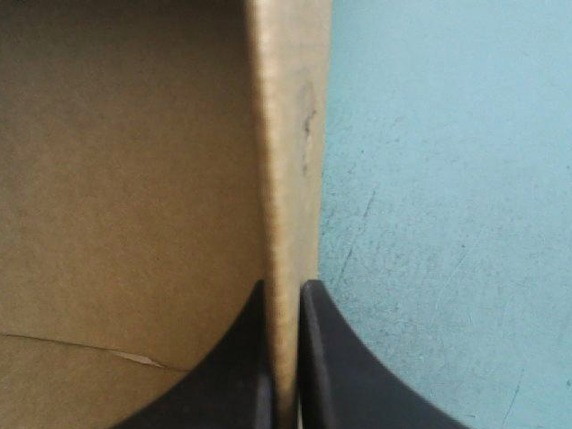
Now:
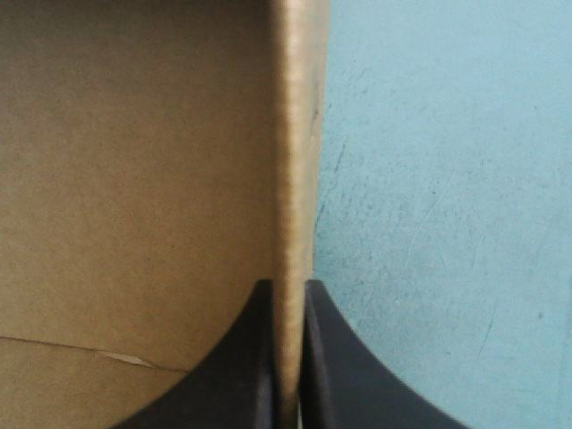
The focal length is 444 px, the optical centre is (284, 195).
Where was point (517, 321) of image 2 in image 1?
[545, 386]
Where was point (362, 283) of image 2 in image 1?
[386, 335]
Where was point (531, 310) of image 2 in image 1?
[560, 376]
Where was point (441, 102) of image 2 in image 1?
[473, 155]
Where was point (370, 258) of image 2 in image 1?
[396, 309]
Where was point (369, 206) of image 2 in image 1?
[397, 256]
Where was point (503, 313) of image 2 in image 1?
[531, 377]
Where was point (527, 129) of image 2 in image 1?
[559, 188]
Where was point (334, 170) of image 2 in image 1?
[363, 216]
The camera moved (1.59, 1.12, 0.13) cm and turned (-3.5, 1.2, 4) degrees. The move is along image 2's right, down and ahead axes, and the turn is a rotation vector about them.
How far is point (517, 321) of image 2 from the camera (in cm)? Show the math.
Same point in image 1: (545, 386)
Lens distortion: small
Without the rotation = (545, 386) rotated by (3.5, -1.2, -4) degrees = (538, 335)
Parallax in x = 538 - 517 = 21 px
Pixels from centre = 538 - 284 = 254 px
Depth = (focal length × move right - pixels from centre × move ahead) / parallax = (444 × 1.59 - 254 × 0.13) / 21 = (705.96 - 33.02) / 21 = 672.94 / 21 = 32.0 cm
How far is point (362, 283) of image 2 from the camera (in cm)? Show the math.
Same point in image 1: (386, 335)
Lens distortion: small
Without the rotation = (386, 335) rotated by (3.5, -1.2, -4) degrees = (383, 298)
Parallax in x = 383 - 362 = 21 px
Pixels from centre = 383 - 284 = 99 px
Depth = (focal length × move right - pixels from centre × move ahead) / parallax = (444 × 1.59 - 99 × 0.13) / 21 = (705.96 - 12.87) / 21 = 693.09 / 21 = 33.0 cm
